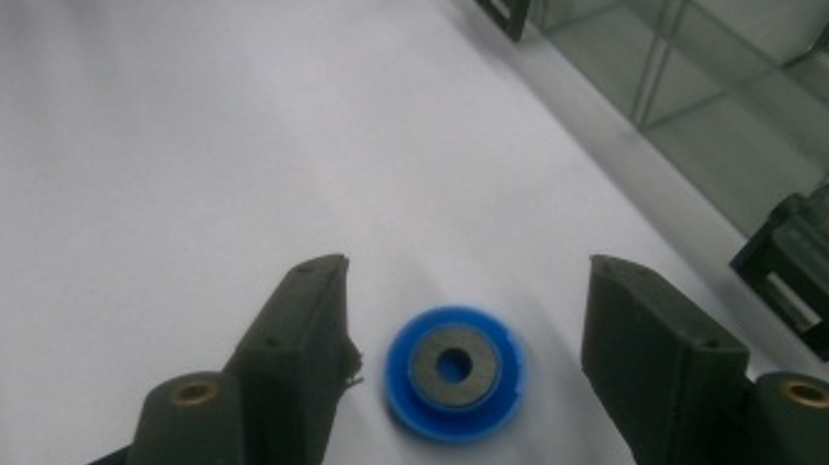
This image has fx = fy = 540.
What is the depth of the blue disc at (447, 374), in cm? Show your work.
True span ~ 2.8 cm
Edges: (387, 374), (525, 374)
Apparent span = 525 - 387 = 138 px
Depth = focal length * true span / apparent span = 540 * 2.8 / 138 = 11.0 cm
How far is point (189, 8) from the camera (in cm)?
19.4
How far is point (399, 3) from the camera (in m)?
0.18
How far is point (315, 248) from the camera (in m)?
0.14
